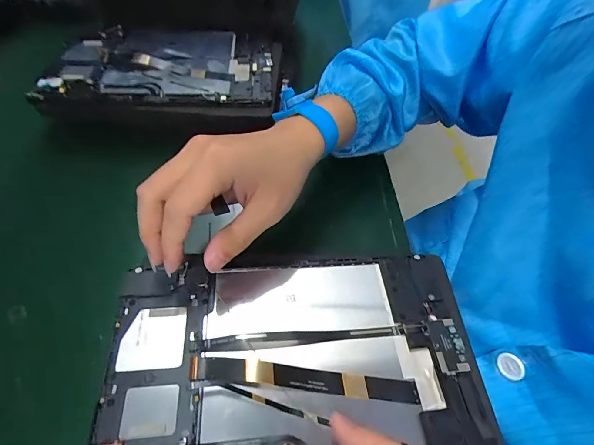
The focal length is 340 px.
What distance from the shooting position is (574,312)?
22.1 cm

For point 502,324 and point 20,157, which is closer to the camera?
point 502,324

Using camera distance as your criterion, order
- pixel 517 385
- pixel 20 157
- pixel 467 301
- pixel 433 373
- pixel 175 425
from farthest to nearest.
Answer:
pixel 20 157
pixel 467 301
pixel 517 385
pixel 433 373
pixel 175 425

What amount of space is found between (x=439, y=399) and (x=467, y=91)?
0.26m

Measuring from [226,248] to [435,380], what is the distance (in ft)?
0.54

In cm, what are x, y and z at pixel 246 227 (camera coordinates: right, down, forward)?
(-3.3, 0.3, 22.9)

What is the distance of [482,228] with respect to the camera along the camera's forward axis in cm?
27.6

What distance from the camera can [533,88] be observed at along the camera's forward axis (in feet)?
0.75

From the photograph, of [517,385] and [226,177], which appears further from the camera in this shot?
[517,385]

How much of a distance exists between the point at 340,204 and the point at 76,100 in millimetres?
281

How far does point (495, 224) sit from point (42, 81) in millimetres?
439

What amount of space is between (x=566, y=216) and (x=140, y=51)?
0.43m

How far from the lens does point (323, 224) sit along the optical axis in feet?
1.11

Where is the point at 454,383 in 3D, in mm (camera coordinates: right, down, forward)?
(105, 108, 228)

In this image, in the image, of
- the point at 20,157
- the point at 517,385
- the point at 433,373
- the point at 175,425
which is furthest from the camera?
the point at 20,157

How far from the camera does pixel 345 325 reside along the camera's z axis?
11.90 inches

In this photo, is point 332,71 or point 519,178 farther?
point 332,71

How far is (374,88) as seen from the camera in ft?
0.98

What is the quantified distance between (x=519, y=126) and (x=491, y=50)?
0.08 meters

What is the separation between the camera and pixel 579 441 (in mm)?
215

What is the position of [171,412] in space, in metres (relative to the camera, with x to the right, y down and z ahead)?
(-0.076, 0.115, 0.208)

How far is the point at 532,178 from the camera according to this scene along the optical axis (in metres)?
0.24

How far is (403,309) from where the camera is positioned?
257mm
